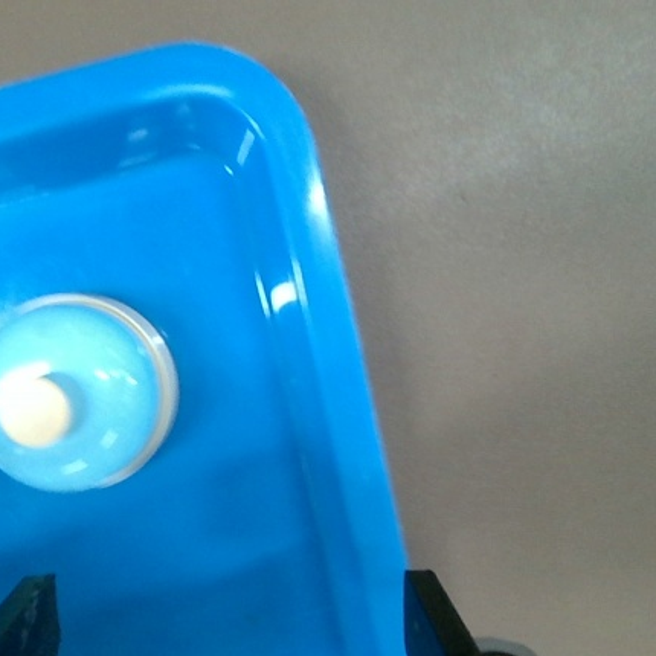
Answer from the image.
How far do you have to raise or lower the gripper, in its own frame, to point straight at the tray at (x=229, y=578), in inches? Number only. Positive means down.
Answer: 0.9
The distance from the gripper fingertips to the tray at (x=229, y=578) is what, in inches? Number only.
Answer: 2.1
